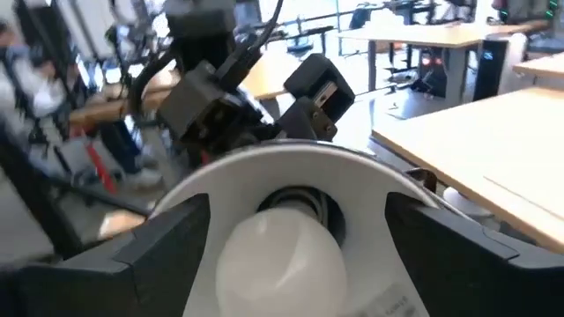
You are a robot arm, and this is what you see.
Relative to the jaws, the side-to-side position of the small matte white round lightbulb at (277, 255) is 1.2 cm left.
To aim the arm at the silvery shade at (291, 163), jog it 0.6 cm left and 1.4 cm up.
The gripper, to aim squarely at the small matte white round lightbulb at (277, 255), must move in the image down.
